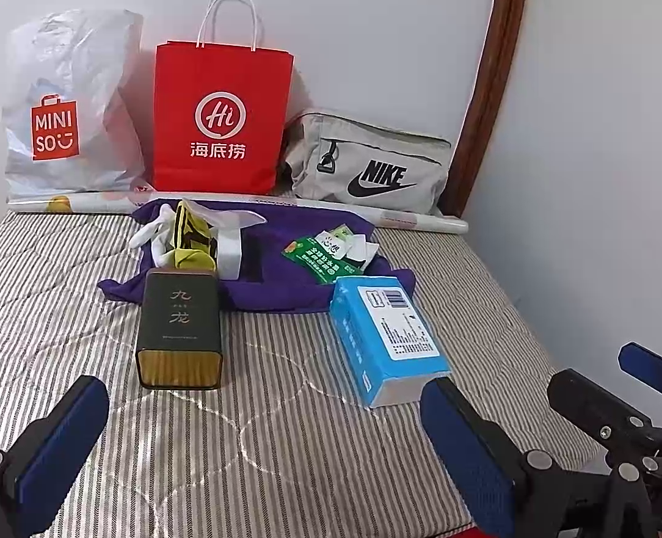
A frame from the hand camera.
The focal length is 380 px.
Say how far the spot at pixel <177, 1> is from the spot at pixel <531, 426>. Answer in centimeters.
87.8 cm
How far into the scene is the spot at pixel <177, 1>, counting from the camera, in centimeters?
51.2 cm
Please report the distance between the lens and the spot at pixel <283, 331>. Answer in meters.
0.445 m
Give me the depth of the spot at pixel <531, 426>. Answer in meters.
0.418 m
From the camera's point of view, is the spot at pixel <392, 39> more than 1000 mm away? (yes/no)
No
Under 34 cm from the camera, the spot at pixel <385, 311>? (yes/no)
No
